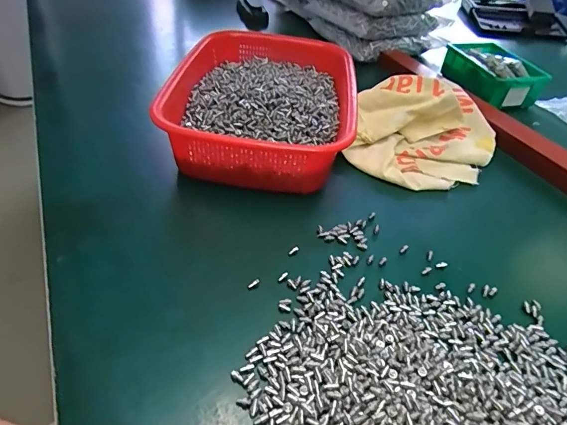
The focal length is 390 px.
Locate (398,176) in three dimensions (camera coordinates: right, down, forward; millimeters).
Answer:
(132, -41, 448)

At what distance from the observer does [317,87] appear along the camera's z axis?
1.673 ft

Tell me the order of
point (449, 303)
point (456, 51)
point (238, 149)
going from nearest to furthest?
point (449, 303) → point (238, 149) → point (456, 51)

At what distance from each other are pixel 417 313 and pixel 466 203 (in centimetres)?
17.7

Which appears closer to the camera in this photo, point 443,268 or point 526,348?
point 526,348

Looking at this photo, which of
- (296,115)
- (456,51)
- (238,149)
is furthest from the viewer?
(456,51)

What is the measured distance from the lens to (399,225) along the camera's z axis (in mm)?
400

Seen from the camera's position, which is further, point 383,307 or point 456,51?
point 456,51

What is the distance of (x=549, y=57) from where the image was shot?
2.946 feet

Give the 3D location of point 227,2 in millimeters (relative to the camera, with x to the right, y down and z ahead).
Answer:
(-165, -625, 1161)

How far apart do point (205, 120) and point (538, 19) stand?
90.2 centimetres

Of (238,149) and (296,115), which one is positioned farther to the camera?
(296,115)

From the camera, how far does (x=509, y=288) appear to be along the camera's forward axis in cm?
34.4

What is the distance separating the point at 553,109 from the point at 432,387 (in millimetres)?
551

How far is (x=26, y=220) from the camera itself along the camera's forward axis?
1.303 metres

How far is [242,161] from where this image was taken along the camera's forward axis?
387 mm

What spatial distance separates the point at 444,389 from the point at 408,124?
332 millimetres

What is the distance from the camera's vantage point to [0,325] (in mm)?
1208

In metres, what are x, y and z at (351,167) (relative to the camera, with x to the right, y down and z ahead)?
(0.081, -0.053, 0.463)

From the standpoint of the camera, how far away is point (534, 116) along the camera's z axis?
1.975 feet

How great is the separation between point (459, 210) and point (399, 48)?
42.2 cm

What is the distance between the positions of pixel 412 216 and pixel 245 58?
1.124 ft

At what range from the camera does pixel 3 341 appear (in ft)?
3.949
